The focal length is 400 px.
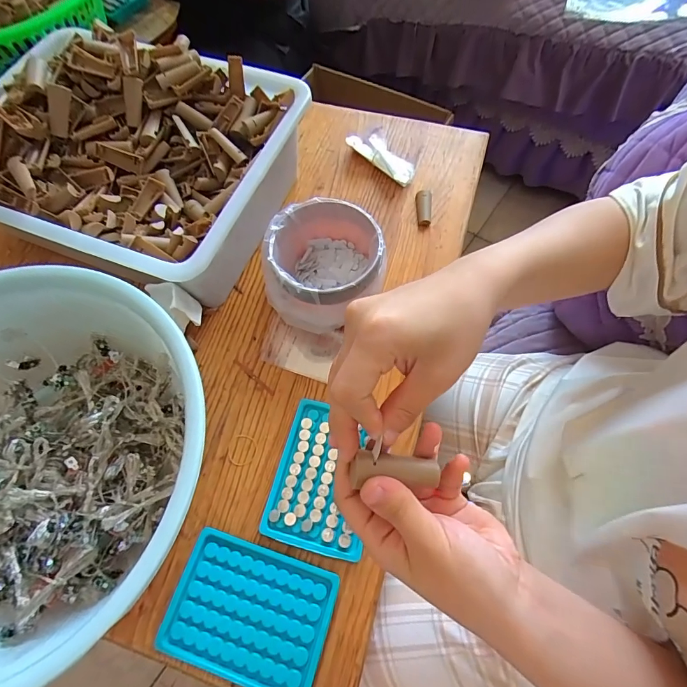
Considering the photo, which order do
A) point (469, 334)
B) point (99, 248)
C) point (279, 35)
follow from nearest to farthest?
point (469, 334) < point (99, 248) < point (279, 35)

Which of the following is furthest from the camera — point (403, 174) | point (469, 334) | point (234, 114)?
point (403, 174)

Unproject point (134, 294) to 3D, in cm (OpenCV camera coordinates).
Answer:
(-18.6, -4.4, 35.3)

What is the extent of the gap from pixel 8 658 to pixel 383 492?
308mm

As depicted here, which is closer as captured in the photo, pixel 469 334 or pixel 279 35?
pixel 469 334

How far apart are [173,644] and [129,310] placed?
28.6cm

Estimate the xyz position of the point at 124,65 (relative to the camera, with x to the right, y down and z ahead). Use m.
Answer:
(-0.242, -0.308, 0.440)

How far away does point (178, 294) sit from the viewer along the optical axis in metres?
0.42

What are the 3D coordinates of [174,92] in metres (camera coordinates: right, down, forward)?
(-0.193, -0.287, 0.455)

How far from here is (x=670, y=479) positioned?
232mm

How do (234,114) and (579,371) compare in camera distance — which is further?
(234,114)

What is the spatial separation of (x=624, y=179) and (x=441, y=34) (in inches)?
31.37

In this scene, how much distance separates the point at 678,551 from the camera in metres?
0.23

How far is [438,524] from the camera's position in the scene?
21.1 cm

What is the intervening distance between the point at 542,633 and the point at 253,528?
253 millimetres

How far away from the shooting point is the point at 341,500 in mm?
234

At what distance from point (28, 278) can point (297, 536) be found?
1.123ft

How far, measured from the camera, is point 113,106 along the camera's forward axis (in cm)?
45.7

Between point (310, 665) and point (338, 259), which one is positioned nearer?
point (310, 665)

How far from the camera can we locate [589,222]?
28.7cm

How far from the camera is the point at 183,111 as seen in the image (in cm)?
46.0

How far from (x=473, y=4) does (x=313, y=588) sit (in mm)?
1120

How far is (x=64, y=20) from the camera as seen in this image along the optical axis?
24.12 inches
